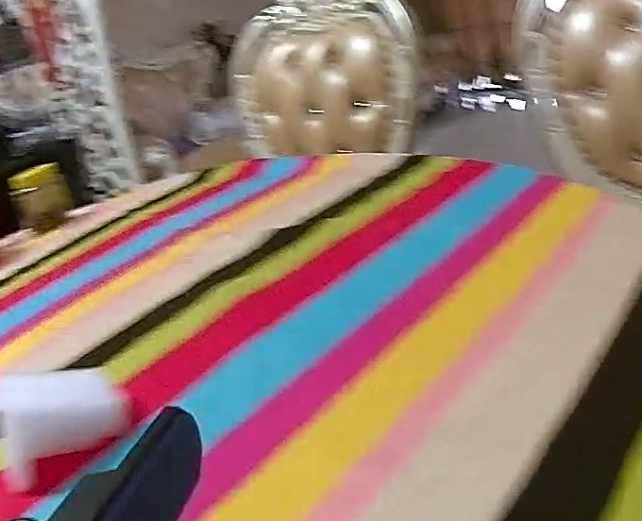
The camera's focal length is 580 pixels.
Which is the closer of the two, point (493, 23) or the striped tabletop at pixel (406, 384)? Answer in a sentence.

Point (493, 23) and the striped tabletop at pixel (406, 384) differ in depth, and the closer of them is the striped tabletop at pixel (406, 384).

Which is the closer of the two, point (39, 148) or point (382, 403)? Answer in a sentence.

Point (39, 148) and point (382, 403) differ in depth, and the closer of them is point (382, 403).

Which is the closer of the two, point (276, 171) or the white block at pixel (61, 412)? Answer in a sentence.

Point (276, 171) and the white block at pixel (61, 412) differ in depth, and the closer of them is the white block at pixel (61, 412).

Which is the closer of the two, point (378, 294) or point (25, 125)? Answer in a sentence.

Point (378, 294) and point (25, 125) differ in depth, and the closer of them is point (378, 294).

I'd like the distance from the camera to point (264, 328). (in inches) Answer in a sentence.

Point (264, 328) is at a depth of 17.6 inches.

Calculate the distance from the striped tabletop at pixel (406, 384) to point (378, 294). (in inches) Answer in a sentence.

distance from the striped tabletop at pixel (406, 384) to point (378, 294) is roughly 5.0 inches

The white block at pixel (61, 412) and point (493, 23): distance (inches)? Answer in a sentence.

The vector from the white block at pixel (61, 412) to point (493, 23) has a length of 219.1 inches.

